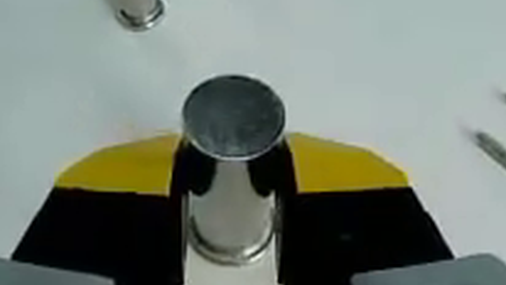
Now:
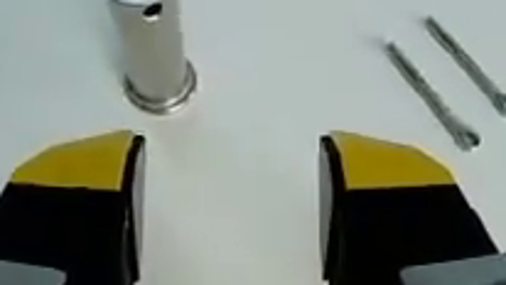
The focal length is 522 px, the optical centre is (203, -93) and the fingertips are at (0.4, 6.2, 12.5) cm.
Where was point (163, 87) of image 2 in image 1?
[240, 239]
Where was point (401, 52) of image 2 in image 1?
[492, 139]
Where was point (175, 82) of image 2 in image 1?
[256, 227]
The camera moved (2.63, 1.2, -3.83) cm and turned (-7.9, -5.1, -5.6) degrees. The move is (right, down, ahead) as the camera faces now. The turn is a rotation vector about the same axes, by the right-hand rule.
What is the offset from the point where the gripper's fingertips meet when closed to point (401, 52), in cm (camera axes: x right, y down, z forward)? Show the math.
Same point in image 1: (492, 139)
Lens distortion: too large to triangulate
Depth by eye ≈ 18.2 cm
Right of the camera ≈ 7.5 cm
Down from the camera ≈ 5.5 cm
Offset = (right, down, depth) - fingertips = (7.5, 5.5, 18.2) - (0.4, 6.2, 12.5) = (7.1, -0.7, 5.7) cm
Would closing now pinch that exact spot? no
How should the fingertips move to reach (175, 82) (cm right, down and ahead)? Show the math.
Same point in image 1: (256, 227)
Lens distortion: significant, but it mostly cancels in the depth
With the camera's turn undone = (256, 227) rotated by (7.9, 5.1, 5.6) degrees = (272, 143)
Shift in x = 272 - 175 = 97 px
Pixels from centre = 272 - 203 = 69 px
Depth = (focal length · move right - pixels from centre · move ahead) / shift = (522 · 2.63 - 69 · (-3.83)) / 97 = (1372.86 - (-264.27)) / 97 = 1637.13 / 97 = 16.9 cm
Right of the camera ≈ -0.9 cm
Down from the camera ≈ 5.9 cm
Offset = (right, down, depth) - fingertips = (-0.9, 5.9, 16.9) - (0.4, 6.2, 12.5) = (-1.3, -0.3, 4.4) cm
Would closing now pinch that exact spot? no
